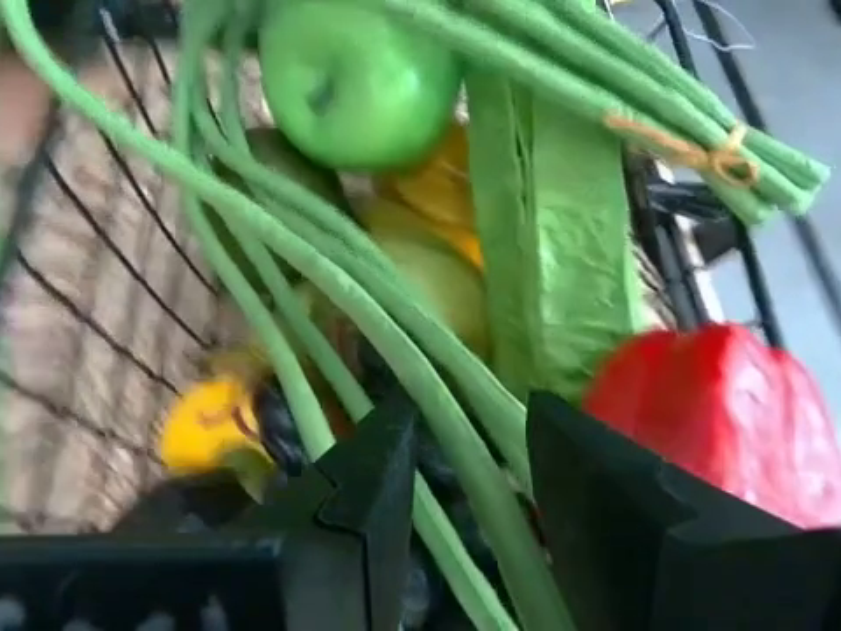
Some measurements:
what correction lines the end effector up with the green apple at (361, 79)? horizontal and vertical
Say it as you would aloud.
Three centimetres to the left, then six centimetres up

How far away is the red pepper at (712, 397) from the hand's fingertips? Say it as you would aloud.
Seven centimetres

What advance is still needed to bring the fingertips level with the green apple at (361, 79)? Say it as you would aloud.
Eleven centimetres

